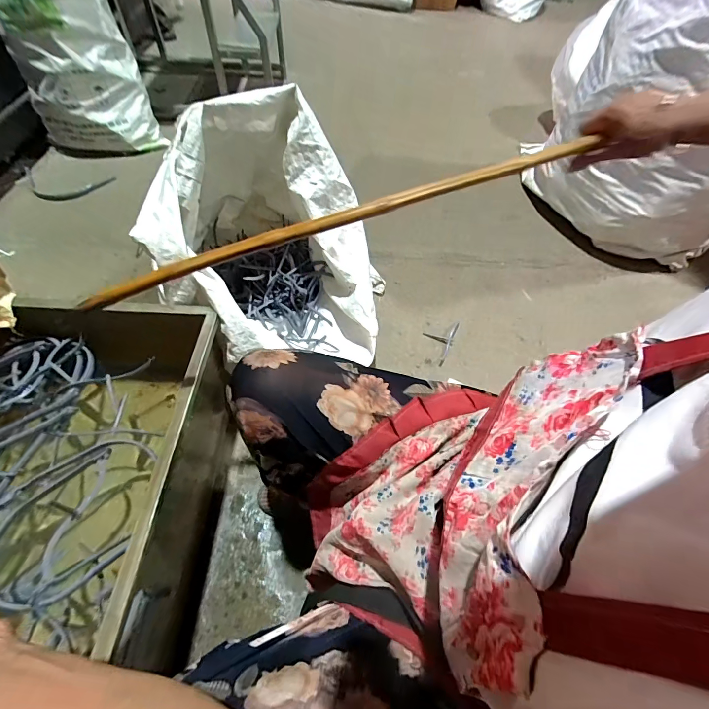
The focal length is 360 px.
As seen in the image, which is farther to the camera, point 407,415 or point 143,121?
point 143,121

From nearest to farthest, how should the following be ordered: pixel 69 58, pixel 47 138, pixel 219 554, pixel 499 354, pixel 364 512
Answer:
pixel 364 512 → pixel 219 554 → pixel 499 354 → pixel 69 58 → pixel 47 138

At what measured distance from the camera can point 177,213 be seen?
632mm

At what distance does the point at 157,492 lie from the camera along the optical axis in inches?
19.19

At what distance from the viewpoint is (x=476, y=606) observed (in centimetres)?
19.8

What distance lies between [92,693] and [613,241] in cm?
150.8

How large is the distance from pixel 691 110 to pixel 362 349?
0.64 m

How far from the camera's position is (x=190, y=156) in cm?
62.1

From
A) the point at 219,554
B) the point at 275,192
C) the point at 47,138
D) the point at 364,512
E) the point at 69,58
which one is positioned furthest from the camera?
the point at 47,138

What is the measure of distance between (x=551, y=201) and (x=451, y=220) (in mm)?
373

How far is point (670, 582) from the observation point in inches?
5.08

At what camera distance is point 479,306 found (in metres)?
1.11

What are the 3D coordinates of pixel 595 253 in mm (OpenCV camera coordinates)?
(825, -346, 1245)

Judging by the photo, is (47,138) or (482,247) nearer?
(482,247)

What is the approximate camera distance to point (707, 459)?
0.14m

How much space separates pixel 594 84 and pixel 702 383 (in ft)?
4.46

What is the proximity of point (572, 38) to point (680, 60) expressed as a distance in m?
1.08

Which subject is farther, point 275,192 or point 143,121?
point 143,121

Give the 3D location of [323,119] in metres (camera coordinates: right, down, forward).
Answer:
(-0.197, -1.507, 2.330)

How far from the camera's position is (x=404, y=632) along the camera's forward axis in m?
0.33

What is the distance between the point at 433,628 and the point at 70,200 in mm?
1701

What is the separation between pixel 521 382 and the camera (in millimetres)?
303

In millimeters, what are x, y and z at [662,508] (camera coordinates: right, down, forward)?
(123, 61, 145)
